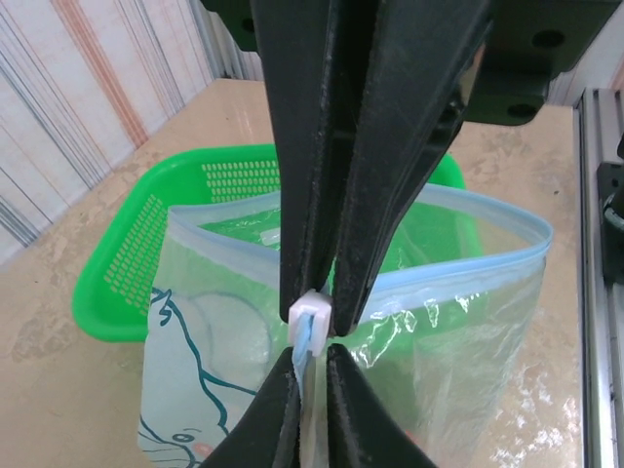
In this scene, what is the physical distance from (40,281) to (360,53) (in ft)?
1.88

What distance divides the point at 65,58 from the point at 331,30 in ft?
2.21

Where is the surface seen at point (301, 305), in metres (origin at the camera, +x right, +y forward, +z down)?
(-0.001, 0.087, 0.017)

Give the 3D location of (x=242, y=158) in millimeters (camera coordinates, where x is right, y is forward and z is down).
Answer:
(-83, 479, -92)

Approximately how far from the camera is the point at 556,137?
1.850 ft

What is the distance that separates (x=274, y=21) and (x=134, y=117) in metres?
0.74

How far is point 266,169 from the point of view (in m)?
0.48

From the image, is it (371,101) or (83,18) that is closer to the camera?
(371,101)

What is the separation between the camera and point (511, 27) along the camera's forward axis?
0.297 ft

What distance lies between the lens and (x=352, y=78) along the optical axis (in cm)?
8.4

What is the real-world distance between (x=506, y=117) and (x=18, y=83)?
2.139 ft

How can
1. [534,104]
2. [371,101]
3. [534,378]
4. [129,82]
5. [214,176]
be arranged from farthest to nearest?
1. [129,82]
2. [214,176]
3. [534,378]
4. [534,104]
5. [371,101]

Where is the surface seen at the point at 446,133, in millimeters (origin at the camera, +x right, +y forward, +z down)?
(38, 106, -27)

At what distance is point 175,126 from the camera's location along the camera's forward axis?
0.74 m

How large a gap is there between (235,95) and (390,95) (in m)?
0.79

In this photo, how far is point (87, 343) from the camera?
430 mm

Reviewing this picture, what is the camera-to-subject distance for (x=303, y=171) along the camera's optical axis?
0.270 feet

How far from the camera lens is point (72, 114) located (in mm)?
610

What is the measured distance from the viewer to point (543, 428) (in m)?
0.32

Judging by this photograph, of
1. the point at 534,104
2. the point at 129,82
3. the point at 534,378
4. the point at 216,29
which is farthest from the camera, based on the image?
the point at 216,29

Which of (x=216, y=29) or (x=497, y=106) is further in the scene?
(x=216, y=29)

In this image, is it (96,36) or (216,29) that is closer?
(96,36)

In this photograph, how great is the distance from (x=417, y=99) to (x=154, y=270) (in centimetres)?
43.5
